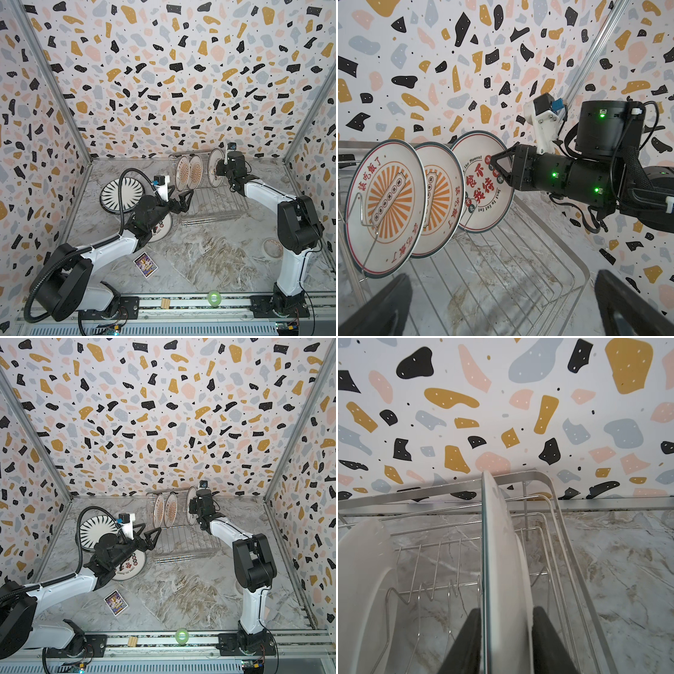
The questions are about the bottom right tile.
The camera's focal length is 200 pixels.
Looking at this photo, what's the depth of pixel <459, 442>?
30.0 cm
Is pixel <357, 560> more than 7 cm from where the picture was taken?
yes
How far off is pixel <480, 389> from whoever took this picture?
24.2 cm
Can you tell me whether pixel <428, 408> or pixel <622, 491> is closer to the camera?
pixel <428, 408>
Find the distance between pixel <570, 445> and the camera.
29.1 cm
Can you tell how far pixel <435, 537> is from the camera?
33.2 cm
